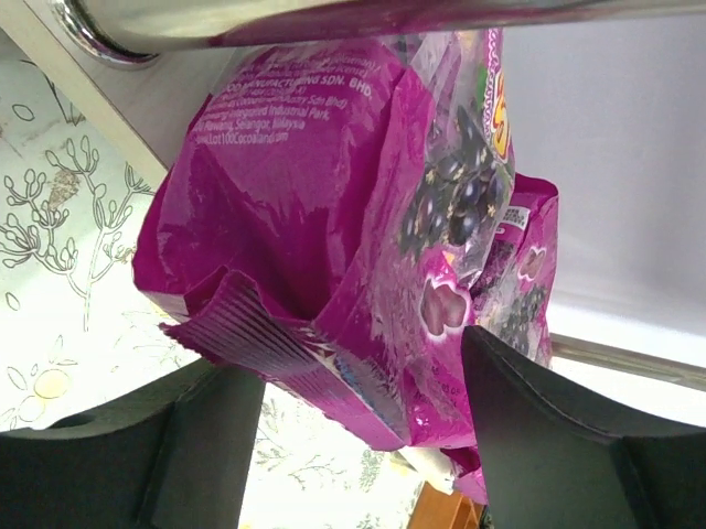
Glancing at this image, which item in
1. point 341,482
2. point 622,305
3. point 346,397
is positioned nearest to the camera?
point 346,397

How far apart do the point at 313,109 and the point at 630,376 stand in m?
0.485

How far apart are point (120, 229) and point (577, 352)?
44.3cm

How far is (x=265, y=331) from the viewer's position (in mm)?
85

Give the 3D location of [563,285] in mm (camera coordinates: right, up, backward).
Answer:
(227, -23, -501)

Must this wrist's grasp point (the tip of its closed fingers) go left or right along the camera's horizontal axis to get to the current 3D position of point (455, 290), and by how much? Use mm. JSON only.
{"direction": "right", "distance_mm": 28}

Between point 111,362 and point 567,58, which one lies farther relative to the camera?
point 567,58

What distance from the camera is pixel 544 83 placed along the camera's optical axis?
345 millimetres

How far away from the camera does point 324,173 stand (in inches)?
3.30

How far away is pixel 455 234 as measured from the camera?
0.147 metres

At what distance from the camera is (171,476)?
78 millimetres

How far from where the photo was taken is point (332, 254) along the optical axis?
0.083 meters

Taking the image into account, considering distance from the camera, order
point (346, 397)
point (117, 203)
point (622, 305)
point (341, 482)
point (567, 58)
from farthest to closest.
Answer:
1. point (622, 305)
2. point (341, 482)
3. point (567, 58)
4. point (117, 203)
5. point (346, 397)

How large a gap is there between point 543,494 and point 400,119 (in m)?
0.075

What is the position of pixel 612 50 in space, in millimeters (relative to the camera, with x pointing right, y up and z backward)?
(174, 144, -308)

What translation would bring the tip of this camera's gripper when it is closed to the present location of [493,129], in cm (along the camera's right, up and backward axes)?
(4.3, 6.6, -0.8)

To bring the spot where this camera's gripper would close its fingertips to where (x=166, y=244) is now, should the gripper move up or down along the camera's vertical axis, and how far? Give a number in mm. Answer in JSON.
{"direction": "up", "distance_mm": 24}

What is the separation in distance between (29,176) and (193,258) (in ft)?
0.353

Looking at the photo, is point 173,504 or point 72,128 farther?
point 72,128

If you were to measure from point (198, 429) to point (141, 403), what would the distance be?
0.011 meters

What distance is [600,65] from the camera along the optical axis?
31.9 cm

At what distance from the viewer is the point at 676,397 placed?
1.493ft

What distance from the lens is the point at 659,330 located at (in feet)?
1.578

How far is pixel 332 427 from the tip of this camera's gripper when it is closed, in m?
0.238

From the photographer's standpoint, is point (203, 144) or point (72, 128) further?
point (72, 128)

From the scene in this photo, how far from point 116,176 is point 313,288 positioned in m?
0.134

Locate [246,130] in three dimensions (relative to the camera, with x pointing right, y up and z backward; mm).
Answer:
(-20, 25, -91)
